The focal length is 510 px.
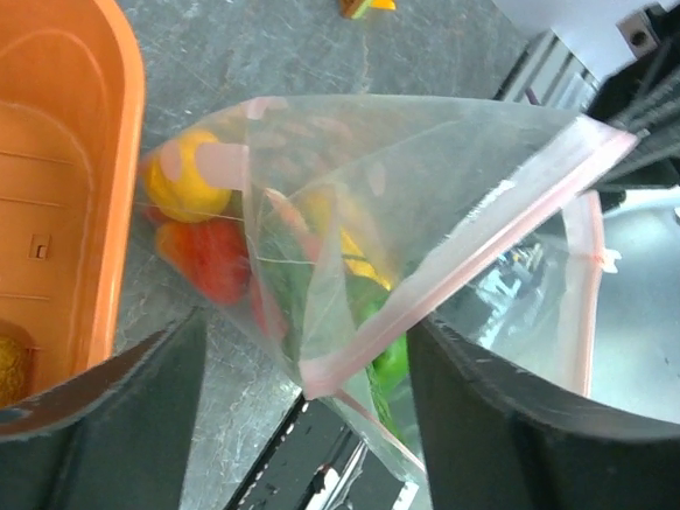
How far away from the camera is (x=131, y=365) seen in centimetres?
9.5

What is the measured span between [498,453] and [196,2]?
0.47 metres

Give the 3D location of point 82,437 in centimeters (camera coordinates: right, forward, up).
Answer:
(-3.5, 6.7, -2.5)

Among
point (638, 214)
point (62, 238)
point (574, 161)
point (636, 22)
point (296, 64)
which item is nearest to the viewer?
point (574, 161)

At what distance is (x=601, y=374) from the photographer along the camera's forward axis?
1.847ft

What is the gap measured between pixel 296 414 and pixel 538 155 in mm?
313

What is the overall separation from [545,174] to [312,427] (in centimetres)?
31.8

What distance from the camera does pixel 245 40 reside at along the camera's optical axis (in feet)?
1.48

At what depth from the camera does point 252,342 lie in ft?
1.29

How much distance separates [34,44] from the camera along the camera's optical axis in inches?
10.72

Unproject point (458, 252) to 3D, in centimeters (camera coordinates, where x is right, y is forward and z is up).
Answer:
(3.1, 13.5, 0.1)

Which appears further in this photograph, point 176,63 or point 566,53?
point 566,53

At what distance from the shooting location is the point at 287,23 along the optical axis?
47.6cm

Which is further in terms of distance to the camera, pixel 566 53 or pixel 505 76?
pixel 566 53

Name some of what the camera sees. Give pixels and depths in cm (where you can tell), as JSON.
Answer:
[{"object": "thin pink press-seal zipper", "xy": [497, 223], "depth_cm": 13.6}, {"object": "red toy pepper", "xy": [211, 258]}]

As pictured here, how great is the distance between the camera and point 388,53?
52.6 cm

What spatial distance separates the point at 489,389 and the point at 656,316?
25.55 inches

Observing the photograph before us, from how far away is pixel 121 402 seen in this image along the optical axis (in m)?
0.08
